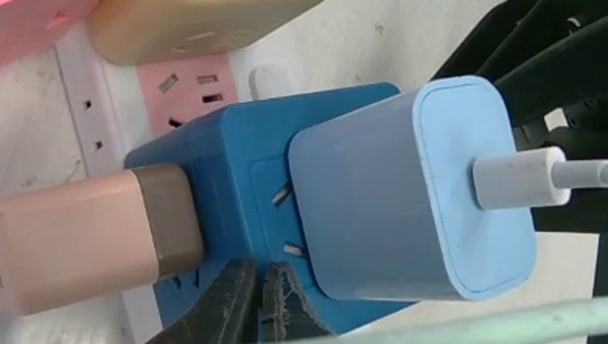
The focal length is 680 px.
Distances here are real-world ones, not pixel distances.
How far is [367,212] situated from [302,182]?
0.78 inches

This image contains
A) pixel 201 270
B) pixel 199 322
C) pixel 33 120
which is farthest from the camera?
pixel 33 120

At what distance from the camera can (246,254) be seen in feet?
0.488

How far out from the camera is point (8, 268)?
134 mm

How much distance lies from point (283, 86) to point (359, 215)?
0.340 feet

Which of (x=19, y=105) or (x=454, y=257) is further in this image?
(x=19, y=105)

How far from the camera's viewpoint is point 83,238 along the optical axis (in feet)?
0.465

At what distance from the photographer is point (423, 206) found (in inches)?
5.03

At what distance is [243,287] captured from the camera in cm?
12.2

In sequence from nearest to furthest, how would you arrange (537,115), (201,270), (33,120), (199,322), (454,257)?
(199,322) < (454,257) < (201,270) < (537,115) < (33,120)

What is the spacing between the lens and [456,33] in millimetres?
349

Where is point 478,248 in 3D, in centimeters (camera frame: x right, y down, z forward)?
(3.4, 1.5, 13.1)

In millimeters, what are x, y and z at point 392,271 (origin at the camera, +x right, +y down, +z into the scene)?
(18, 20, 136)

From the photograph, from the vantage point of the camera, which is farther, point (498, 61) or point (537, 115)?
point (498, 61)

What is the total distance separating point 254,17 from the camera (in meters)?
0.182

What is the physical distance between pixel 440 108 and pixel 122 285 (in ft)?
0.255

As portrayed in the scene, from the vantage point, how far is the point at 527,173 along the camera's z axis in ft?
0.412

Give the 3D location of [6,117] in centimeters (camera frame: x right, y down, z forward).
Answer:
(-9.2, -1.7, 20.7)

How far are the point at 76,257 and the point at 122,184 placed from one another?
0.019 m

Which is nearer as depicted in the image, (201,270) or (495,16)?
(201,270)

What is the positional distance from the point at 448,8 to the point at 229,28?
189mm

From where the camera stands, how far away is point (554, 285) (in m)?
0.366

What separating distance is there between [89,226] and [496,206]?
3.31 inches
